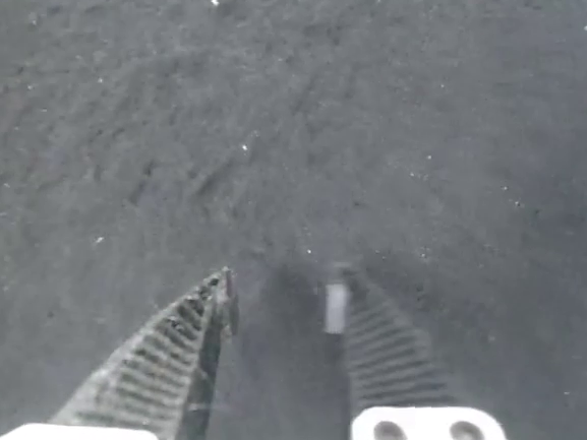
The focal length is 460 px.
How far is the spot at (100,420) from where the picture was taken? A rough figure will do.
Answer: ~8 cm
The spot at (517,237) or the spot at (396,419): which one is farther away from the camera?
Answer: the spot at (517,237)
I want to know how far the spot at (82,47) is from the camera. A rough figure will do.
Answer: ~14 cm
